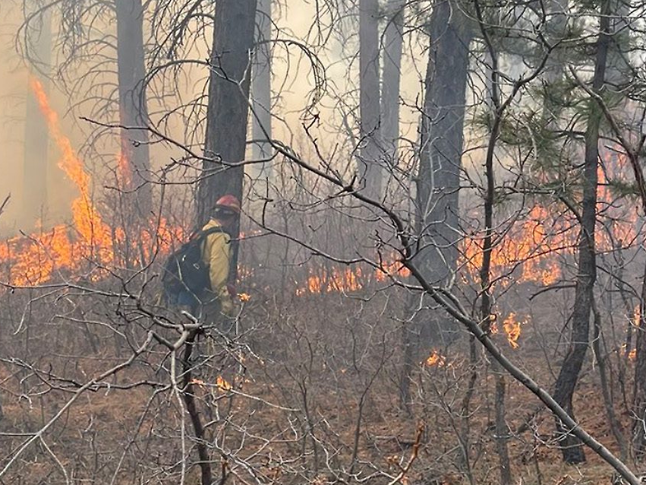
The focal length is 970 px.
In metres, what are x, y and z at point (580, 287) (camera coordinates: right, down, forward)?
(1.78, 0.31, 6.61)

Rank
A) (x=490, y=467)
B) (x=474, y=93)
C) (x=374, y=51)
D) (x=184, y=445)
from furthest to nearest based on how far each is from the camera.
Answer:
(x=374, y=51) > (x=474, y=93) > (x=490, y=467) > (x=184, y=445)

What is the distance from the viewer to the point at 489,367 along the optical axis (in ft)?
21.5

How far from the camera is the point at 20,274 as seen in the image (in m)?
13.7

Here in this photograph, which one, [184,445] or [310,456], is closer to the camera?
[184,445]

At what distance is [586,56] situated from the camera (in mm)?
6738

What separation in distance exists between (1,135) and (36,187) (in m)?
15.9

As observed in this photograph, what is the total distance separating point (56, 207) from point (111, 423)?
23.5 m

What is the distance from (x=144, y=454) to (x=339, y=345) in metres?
3.30

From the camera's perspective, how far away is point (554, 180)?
22.0ft

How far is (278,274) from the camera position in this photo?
13.0m

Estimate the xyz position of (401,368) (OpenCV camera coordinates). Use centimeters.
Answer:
(68, 107, 824)

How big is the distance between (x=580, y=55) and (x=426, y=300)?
9.51ft

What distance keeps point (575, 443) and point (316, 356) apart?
2717mm

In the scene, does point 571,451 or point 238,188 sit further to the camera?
point 238,188

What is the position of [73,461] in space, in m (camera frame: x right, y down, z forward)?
(-1.77, 1.55, 7.05)

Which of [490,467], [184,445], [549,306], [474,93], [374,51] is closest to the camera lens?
[184,445]

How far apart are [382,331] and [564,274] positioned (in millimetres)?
3705

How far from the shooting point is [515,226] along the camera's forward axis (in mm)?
14599

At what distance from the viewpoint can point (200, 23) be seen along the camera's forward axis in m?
11.5

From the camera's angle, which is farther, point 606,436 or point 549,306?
point 549,306

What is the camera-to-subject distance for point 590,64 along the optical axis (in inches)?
309

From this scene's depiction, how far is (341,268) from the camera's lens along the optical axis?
11842 mm
